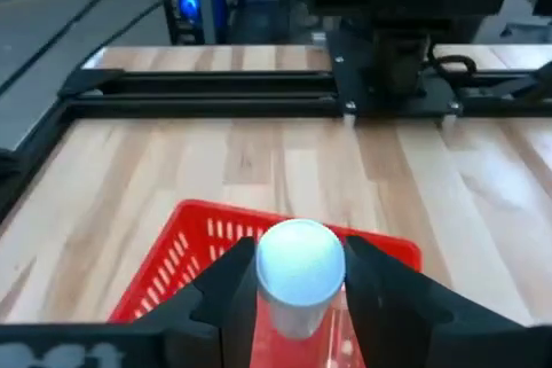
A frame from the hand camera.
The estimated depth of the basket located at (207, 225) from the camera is 248 mm.
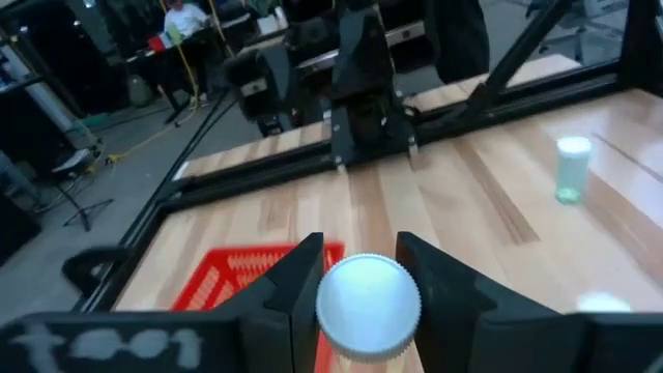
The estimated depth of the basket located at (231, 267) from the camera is 351 mm.
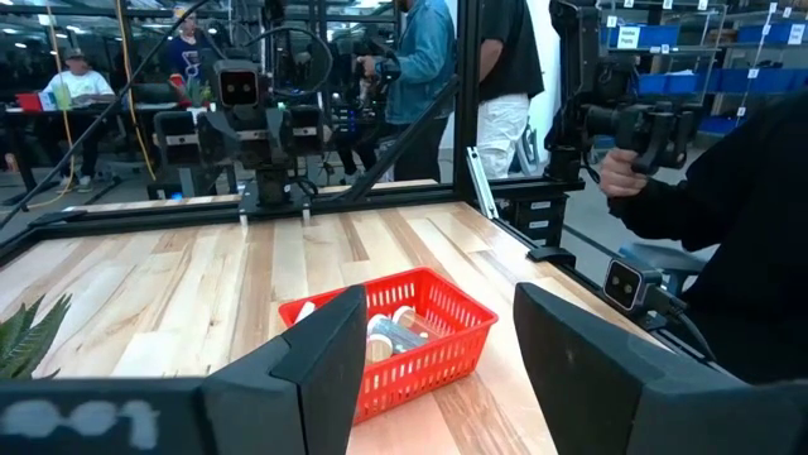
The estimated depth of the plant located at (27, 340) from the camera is 309 mm.
